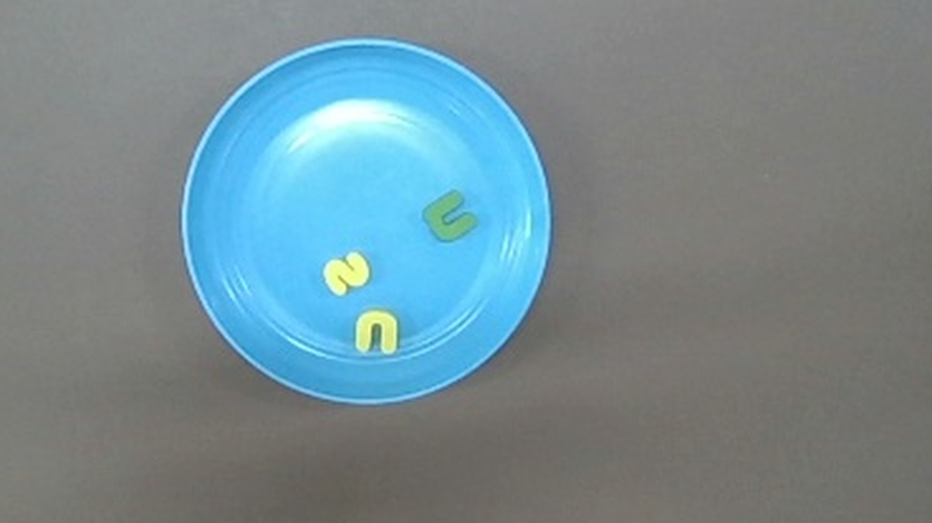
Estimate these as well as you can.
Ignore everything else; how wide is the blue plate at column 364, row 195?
196 mm
